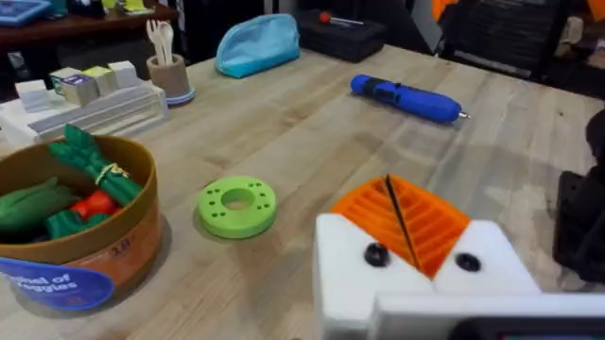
Give me the width of the green disc, please. Use centimeters. -> 8.3 centimeters
Tell me the distance from the viewpoint to the blue screwdriver. Use centimeters. -> 59.3 centimeters
How big is the blue screwdriver along its longest side (centimeters)? -> 22.2 centimeters
For the light blue pouch and the green disc, whose distance to the camera is larger? -> the light blue pouch
